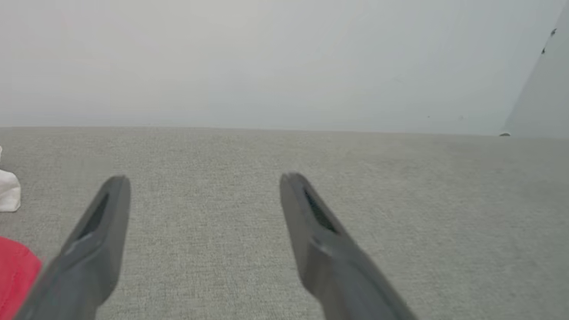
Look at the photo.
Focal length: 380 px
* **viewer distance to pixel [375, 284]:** 2.8 inches
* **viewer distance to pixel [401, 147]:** 18.1 inches
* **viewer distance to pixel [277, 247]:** 11.6 inches
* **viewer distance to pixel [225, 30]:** 21.3 inches
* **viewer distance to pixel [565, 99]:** 33.1 inches
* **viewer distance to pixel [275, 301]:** 10.0 inches
